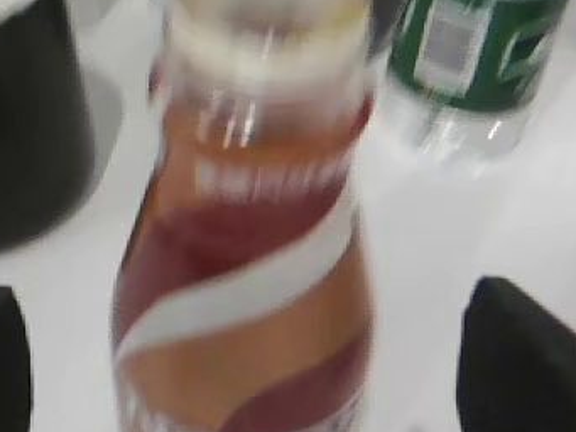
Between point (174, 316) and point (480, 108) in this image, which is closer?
point (174, 316)

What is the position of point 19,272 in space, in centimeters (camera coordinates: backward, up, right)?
(-26.3, -1.8, -8.6)

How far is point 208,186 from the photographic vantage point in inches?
5.05

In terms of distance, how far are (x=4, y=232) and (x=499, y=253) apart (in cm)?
16.4

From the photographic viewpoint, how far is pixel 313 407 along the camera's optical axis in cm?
15.8

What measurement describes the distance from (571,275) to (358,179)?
8.0cm

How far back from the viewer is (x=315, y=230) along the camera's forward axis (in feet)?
0.446

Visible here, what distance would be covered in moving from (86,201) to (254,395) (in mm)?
156

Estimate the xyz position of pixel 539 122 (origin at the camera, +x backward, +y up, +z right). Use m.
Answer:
(-0.342, 0.039, 0.103)

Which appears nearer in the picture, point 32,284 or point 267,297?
point 267,297

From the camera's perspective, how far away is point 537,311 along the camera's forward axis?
109 millimetres

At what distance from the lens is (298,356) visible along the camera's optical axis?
14.9cm

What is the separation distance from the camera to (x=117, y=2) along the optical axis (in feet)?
1.265

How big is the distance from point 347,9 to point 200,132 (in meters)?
0.028

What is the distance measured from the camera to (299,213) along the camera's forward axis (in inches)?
5.21

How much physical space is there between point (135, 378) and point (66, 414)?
0.262 feet

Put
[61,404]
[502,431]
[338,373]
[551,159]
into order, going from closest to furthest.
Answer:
[502,431] < [338,373] < [61,404] < [551,159]

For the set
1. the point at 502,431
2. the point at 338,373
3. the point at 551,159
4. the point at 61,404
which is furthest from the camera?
the point at 551,159

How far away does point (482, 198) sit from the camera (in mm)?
305

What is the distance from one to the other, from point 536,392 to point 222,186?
0.054m

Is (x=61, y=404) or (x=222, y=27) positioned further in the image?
(x=61, y=404)

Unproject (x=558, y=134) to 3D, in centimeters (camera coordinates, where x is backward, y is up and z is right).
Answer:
(-33.8, 3.3, 10.9)

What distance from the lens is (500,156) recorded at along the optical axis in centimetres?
32.2
